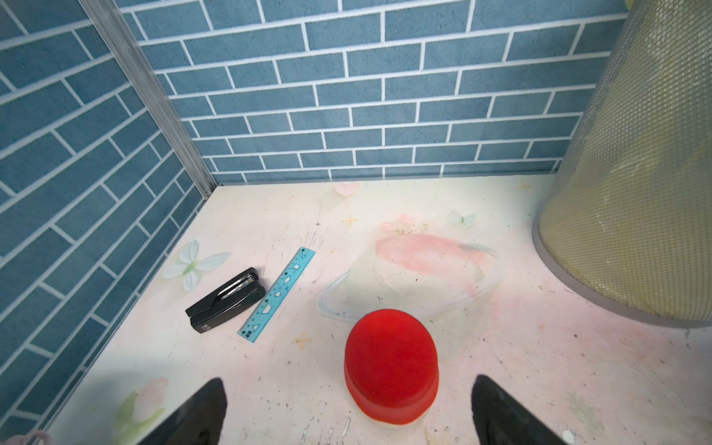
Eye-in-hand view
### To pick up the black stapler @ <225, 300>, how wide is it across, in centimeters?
4.5 cm or so.

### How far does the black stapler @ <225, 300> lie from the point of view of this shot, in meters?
The depth is 0.345 m.

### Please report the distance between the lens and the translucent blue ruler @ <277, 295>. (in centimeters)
Roughly 36.8 cm.

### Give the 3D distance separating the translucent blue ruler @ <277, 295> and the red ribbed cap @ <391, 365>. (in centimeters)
Around 24.1 cm, point to point.

